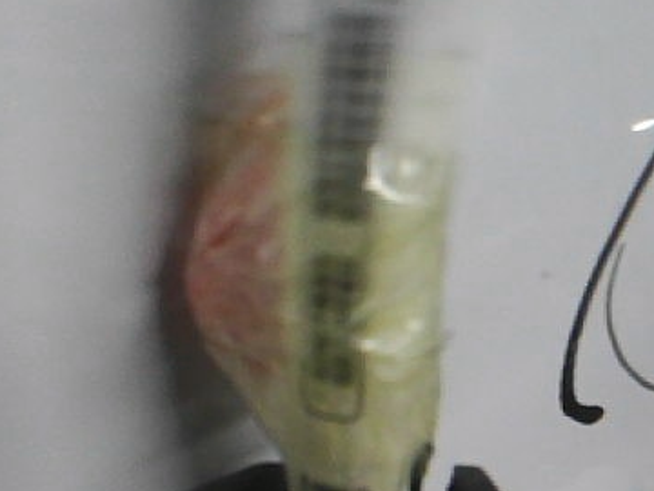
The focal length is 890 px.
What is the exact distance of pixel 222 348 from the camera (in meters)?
0.10

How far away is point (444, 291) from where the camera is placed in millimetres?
127

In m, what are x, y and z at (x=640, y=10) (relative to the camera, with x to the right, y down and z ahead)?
(0.043, -0.032, 0.122)

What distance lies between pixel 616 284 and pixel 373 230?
0.08 m

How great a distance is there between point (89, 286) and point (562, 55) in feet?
0.22

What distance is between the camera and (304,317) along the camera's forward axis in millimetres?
92

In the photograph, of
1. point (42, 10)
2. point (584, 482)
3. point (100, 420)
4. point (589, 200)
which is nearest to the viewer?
point (42, 10)

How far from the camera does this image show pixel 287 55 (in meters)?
0.10

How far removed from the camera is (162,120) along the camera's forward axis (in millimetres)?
95

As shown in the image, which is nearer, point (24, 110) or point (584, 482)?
point (24, 110)

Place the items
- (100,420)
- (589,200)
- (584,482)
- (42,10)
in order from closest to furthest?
(42,10) → (100,420) → (589,200) → (584,482)

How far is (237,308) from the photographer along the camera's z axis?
9.8cm

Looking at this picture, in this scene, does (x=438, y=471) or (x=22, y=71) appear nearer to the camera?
(x=22, y=71)

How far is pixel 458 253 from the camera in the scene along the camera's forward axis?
0.12 meters

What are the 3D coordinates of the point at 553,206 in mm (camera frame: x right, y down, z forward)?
(33, -6, 131)

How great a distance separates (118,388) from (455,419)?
5.8cm

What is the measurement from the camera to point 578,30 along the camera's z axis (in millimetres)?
118

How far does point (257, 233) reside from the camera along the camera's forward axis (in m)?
0.10

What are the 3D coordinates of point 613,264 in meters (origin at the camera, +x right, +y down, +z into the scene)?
(0.047, 0.003, 0.145)

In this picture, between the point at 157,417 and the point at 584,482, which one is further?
the point at 584,482

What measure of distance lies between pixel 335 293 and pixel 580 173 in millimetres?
57

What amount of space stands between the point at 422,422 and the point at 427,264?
0.060 ft

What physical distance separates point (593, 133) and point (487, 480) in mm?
53
